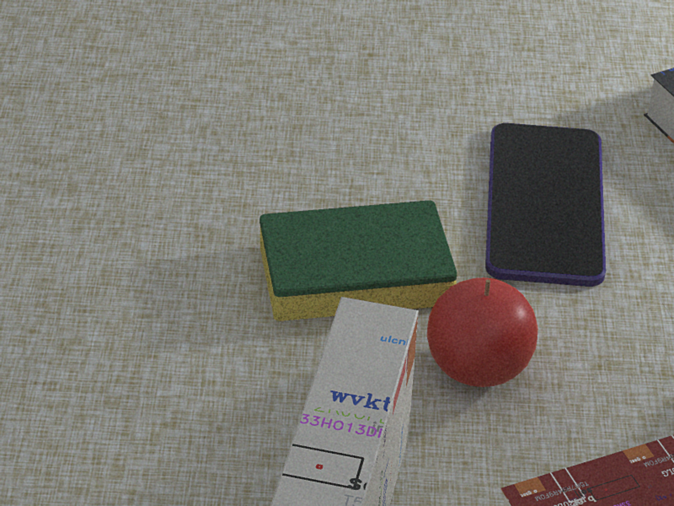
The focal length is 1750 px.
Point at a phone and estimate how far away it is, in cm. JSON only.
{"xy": [545, 206], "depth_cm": 108.8}
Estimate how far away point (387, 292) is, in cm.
101.1
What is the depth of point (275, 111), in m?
1.167
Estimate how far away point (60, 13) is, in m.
1.248
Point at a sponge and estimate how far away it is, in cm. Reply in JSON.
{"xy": [355, 258], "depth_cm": 102.0}
